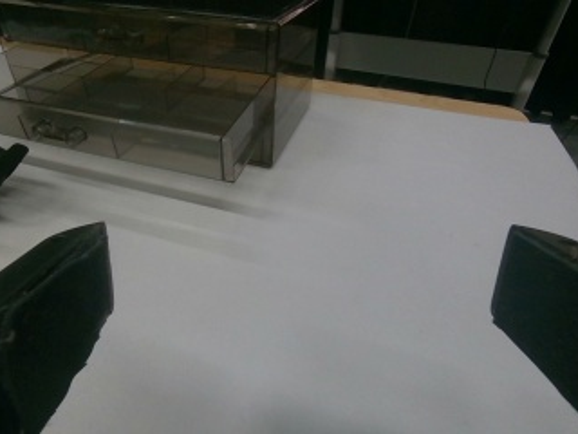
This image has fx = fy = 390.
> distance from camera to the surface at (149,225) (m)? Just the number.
0.239
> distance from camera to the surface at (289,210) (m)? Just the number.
0.261
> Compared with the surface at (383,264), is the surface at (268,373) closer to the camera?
yes
